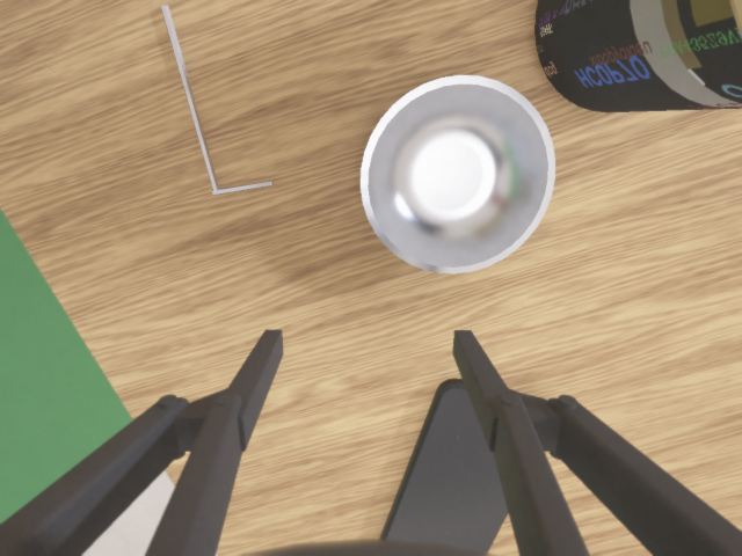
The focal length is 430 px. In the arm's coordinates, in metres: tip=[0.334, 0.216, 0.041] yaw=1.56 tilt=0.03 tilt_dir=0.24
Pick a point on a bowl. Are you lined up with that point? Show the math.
Bowl: pixel (458, 174)
Going straight down, the gripper lands at: (367, 283)
Gap right in the image ≈ 0.042 m
Gap up in the image ≈ 0.055 m
Image right, in the arm's axes = (cos(yaw), sin(yaw)) = (cos(1.56), sin(1.56)) = (0.011, 1.000)
Image up, in the arm's axes = (-sin(yaw), cos(yaw)) = (-1.000, 0.011)
Move = gap right * image right + gap up * image up = 0.042 * (0.011, 1.000) + 0.055 * (-1.000, 0.011) = (-0.055, 0.043) m
Goal = tip + move = (0.334, 0.216) + (-0.055, 0.043) = (0.279, 0.259) m
Distance to move = sqrt((-0.055)^2 + 0.043^2) = 0.070 m
Lined up (within 0.02 m)? 0.070 >= 0.02, so no
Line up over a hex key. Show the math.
Hex key: pixel (197, 119)
Going straight down, the gripper lands at: (367, 283)
Gap right in the image ≈ -0.075 m
Gap up in the image ≈ 0.078 m
Image right, in the arm's axes = (cos(yaw), sin(yaw)) = (cos(1.56), sin(1.56)) = (0.011, 1.000)
Image up, in the arm's axes = (-sin(yaw), cos(yaw)) = (-1.000, 0.011)
Move = gap right * image right + gap up * image up = -0.075 * (0.011, 1.000) + 0.078 * (-1.000, 0.011) = (-0.079, -0.074) m
Goal = tip + move = (0.334, 0.216) + (-0.079, -0.074) = (0.255, 0.142) m
Distance to move = sqrt((-0.079)^2 + (-0.074)^2) = 0.108 m
Already lined up (within 0.02 m)? 0.108 >= 0.02, so no
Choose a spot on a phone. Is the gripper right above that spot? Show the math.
Phone: pixel (449, 480)
Going straight down, the gripper lands at: (367, 283)
Gap right in the image ≈ 0.049 m
Gap up in the image ≈ -0.122 m
Image right, in the arm's axes = (cos(yaw), sin(yaw)) = (cos(1.56), sin(1.56)) = (0.011, 1.000)
Image up, in the arm's axes = (-sin(yaw), cos(yaw)) = (-1.000, 0.011)
Move = gap right * image right + gap up * image up = 0.049 * (0.011, 1.000) + (-0.122) * (-1.000, 0.011) = (0.123, 0.048) m
Goal = tip + move = (0.334, 0.216) + (0.123, 0.048) = (0.457, 0.264) m
Distance to move = sqrt(0.123^2 + 0.048^2) = 0.132 m
Lined up (within 0.02 m)? 0.132 >= 0.02, so no
